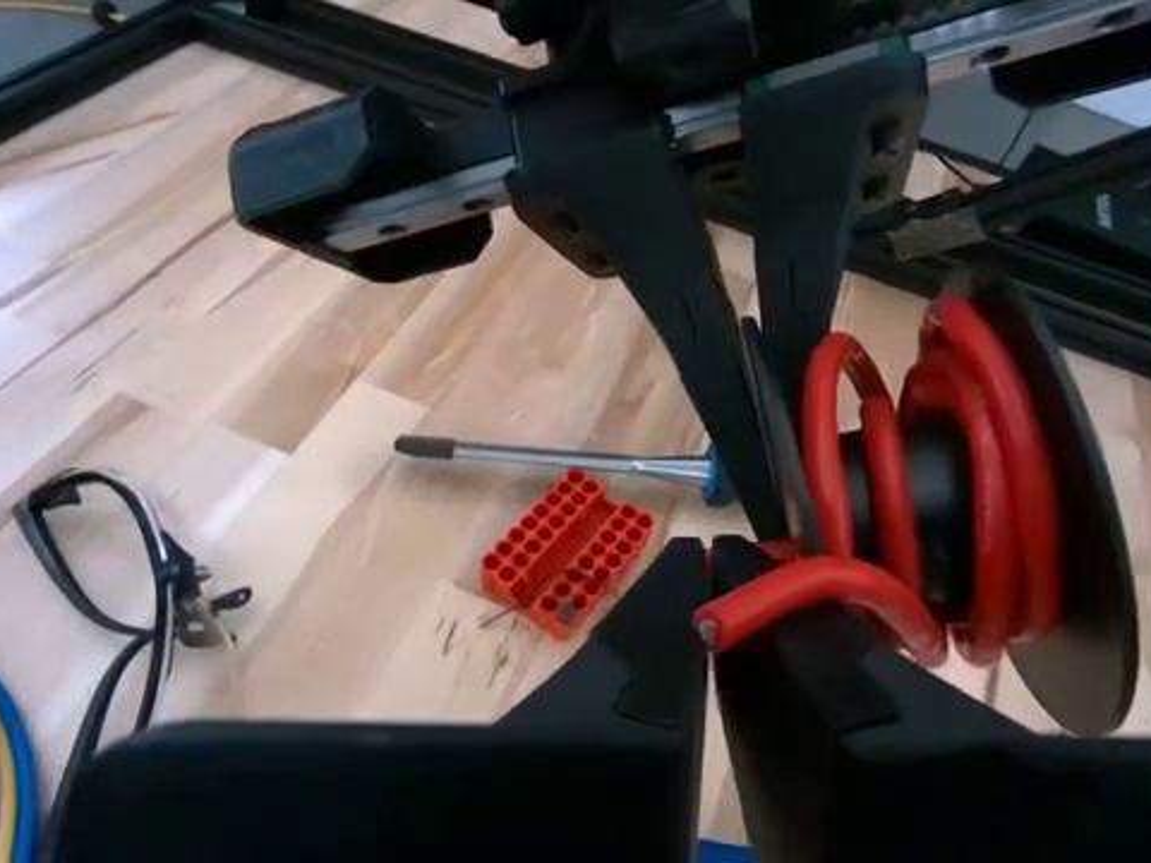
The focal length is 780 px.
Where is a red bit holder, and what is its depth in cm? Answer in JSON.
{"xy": [562, 559], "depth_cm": 32.4}
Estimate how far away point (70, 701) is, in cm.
26.7
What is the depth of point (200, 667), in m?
0.282
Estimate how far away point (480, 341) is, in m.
0.408
